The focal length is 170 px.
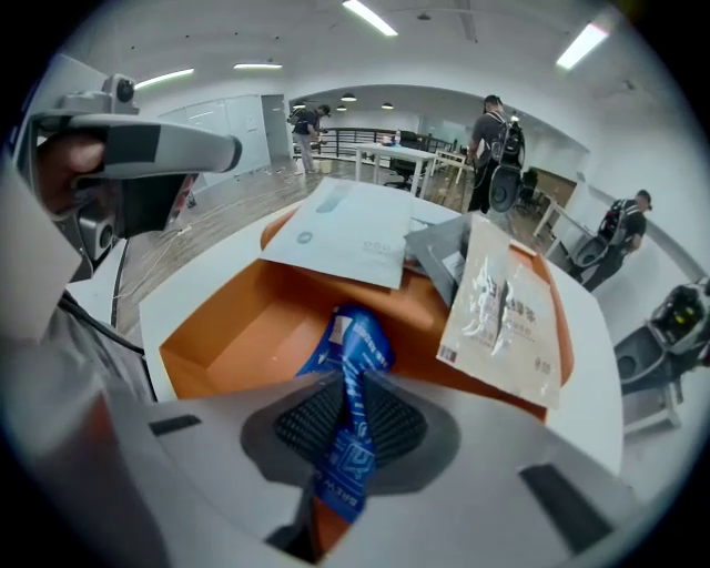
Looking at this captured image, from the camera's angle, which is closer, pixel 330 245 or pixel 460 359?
pixel 460 359

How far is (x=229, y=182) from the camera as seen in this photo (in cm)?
327.9

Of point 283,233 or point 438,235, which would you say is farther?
point 283,233

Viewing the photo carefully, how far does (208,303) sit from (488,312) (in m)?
0.180

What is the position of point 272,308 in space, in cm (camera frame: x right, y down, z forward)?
(-8.4, 2.1, 15.5)

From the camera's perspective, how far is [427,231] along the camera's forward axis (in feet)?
0.303

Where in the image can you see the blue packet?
[355,344]

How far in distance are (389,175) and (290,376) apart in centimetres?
390.2

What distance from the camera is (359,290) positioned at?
0.099 m

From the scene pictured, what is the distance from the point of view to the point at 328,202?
0.137 meters

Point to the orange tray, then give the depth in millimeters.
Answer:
(223, 333), 120 millimeters

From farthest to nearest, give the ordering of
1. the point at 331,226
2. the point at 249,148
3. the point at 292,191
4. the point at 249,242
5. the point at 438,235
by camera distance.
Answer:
the point at 249,148, the point at 292,191, the point at 249,242, the point at 331,226, the point at 438,235

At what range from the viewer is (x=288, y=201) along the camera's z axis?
2235 mm

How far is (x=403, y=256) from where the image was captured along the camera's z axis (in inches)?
3.92

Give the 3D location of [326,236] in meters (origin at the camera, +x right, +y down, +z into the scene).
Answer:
(-0.021, -0.036, 0.113)

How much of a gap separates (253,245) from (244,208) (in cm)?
271.0

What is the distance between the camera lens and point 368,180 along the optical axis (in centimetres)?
284.7

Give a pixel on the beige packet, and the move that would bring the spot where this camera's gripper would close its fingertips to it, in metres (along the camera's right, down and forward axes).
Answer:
(507,307), offset (0.092, -0.042, -0.031)

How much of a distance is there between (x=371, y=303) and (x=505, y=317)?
0.253 feet

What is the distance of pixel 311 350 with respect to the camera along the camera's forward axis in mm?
132
